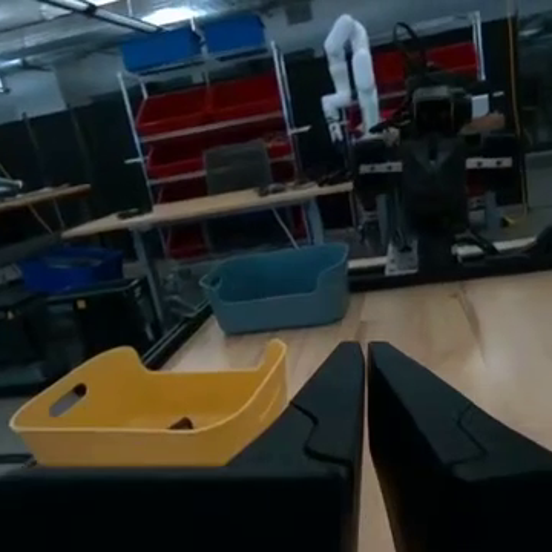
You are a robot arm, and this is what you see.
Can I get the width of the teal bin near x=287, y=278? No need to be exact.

7 in

